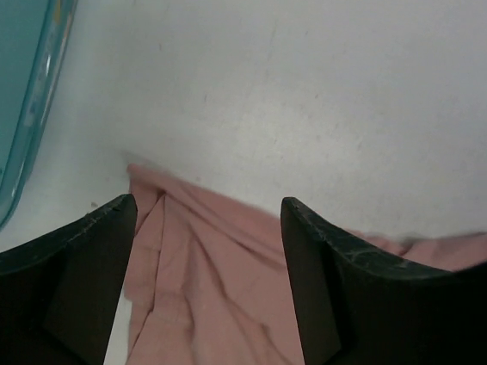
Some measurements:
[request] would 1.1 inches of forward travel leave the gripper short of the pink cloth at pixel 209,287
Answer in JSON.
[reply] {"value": true}
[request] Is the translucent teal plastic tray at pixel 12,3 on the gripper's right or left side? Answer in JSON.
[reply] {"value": "left"}
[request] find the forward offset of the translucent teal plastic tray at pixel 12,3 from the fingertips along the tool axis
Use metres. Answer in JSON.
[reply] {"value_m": 0.234}
